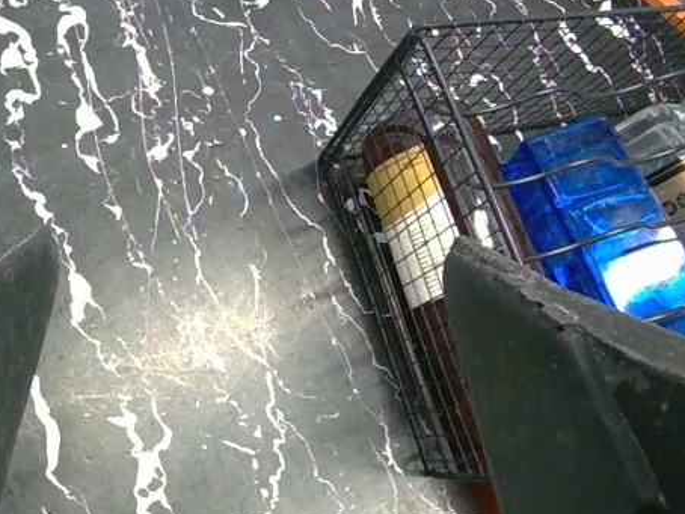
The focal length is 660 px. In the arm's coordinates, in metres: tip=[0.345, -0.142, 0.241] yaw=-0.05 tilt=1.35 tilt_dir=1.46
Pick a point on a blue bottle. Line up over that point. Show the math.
Blue bottle: at (632, 272)
Spot straight below the gripper: (146, 382)
Error right in the image ≈ 0.262 m
Error up in the image ≈ 0.058 m
Image right, in the arm's axes = (cos(yaw), sin(yaw)) = (cos(-0.05), sin(-0.05)) = (0.999, -0.050)
Image up, in the arm's axes = (-sin(yaw), cos(yaw)) = (0.050, 0.999)
Move = error right × image right + error up × image up = 0.262 × (0.999, -0.050) + 0.058 × (0.050, 0.999) = (0.265, 0.045) m
Goal = tip + move = (0.345, -0.142) + (0.265, 0.045) = (0.610, -0.097) m
Length of the move = √(0.265² + 0.045²) = 0.269 m
Lined up before the move (within 0.02 m)? 0.269 ≥ 0.02, so no
